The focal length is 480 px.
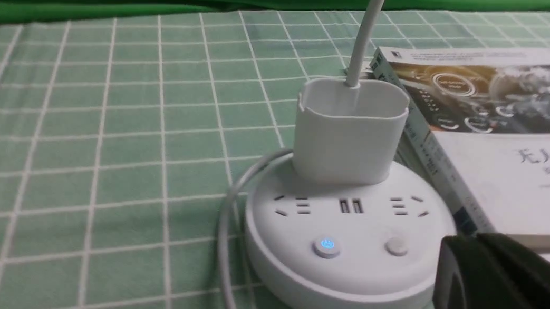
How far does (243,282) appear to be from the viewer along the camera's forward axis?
300 mm

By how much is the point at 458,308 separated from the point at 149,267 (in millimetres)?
245

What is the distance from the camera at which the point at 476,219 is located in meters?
0.305

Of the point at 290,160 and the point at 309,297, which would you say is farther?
the point at 290,160

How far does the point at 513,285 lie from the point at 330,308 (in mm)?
186

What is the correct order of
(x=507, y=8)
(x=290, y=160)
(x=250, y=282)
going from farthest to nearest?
(x=507, y=8) → (x=290, y=160) → (x=250, y=282)

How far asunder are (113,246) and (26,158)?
0.395ft

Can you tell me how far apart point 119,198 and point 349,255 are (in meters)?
0.175

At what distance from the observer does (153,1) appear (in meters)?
0.592

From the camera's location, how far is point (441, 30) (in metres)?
0.615

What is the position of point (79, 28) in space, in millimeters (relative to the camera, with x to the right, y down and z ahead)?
(-220, -142, 547)

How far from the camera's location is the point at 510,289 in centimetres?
9.1

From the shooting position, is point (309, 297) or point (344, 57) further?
point (344, 57)

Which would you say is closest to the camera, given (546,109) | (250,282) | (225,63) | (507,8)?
(250,282)

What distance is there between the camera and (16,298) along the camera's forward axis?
287mm

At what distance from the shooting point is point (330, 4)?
0.627 meters

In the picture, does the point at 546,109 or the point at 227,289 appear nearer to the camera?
the point at 227,289

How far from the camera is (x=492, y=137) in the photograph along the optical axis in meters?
0.367

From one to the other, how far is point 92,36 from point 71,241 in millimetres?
295

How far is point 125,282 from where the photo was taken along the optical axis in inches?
11.72

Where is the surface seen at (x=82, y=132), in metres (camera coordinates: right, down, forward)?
(-0.161, -0.019, 0.408)

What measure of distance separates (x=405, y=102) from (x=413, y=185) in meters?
0.060

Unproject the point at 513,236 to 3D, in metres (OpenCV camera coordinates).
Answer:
(0.145, 0.050, 0.286)
